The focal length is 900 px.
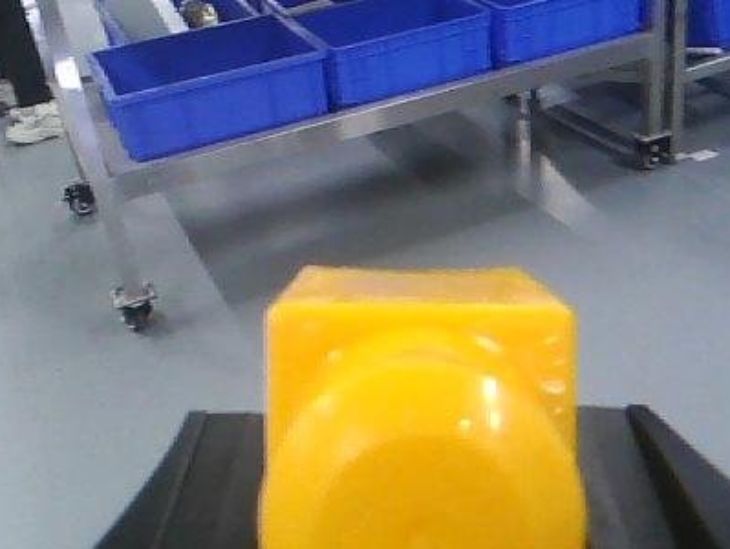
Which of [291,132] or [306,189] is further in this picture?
[306,189]

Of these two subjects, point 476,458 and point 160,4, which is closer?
point 476,458

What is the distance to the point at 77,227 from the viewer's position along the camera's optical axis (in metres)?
2.650

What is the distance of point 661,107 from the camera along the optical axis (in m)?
2.403

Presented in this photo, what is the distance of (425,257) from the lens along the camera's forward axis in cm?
220.8

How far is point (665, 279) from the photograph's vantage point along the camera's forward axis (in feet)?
6.601

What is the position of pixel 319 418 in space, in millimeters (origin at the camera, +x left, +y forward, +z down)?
(4, 85, 13)

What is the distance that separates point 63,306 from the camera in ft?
7.467

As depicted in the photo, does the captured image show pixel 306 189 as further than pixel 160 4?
Yes

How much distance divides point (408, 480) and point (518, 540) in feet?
0.037

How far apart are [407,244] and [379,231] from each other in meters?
0.107

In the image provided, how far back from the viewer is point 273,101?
198.8cm

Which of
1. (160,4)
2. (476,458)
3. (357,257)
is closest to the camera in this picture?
(476,458)

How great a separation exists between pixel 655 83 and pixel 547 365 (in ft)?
8.001

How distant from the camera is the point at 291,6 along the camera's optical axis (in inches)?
105.32

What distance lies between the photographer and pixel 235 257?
234.5 cm

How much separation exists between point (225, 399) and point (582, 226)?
996 mm

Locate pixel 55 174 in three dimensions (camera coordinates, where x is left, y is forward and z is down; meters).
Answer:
(1.005, 3.011, -0.328)

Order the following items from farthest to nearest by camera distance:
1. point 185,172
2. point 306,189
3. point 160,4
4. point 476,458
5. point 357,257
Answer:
point 306,189 > point 160,4 > point 357,257 > point 185,172 > point 476,458

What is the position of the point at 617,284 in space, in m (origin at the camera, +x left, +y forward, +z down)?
(-0.568, 2.015, 0.023)

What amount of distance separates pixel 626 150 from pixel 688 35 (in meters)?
0.386

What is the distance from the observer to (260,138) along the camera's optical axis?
198.7 cm
